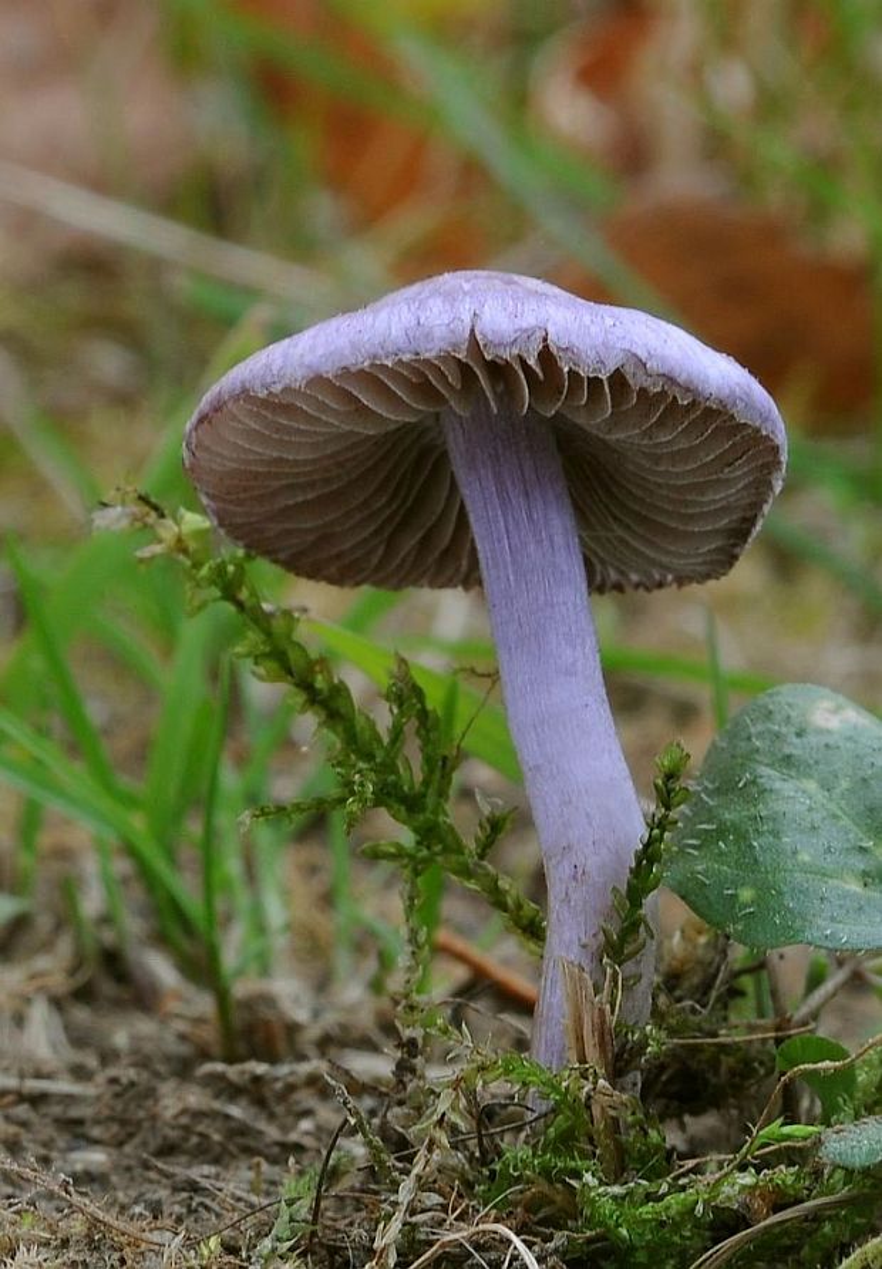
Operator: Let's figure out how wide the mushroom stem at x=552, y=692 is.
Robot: 4 millimetres
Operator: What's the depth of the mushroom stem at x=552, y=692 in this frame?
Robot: 104 millimetres
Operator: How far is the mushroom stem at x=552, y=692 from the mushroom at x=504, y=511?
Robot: 9 millimetres
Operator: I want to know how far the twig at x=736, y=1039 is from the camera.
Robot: 101 millimetres
